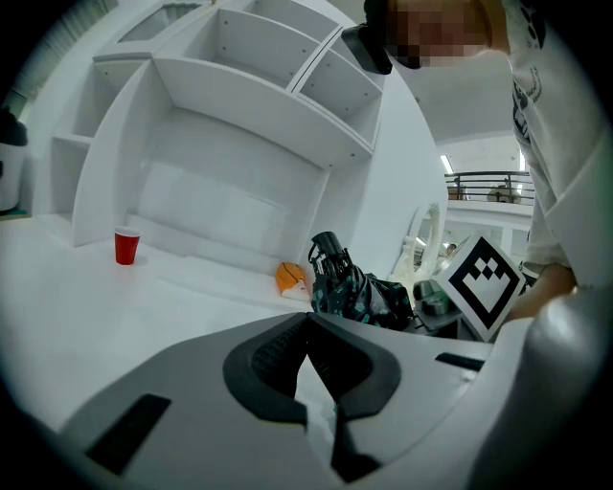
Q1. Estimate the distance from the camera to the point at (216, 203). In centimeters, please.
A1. 47.1

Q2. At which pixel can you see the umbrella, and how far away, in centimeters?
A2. (359, 287), 11.2 centimetres

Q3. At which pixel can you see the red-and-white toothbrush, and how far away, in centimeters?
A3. Not visible

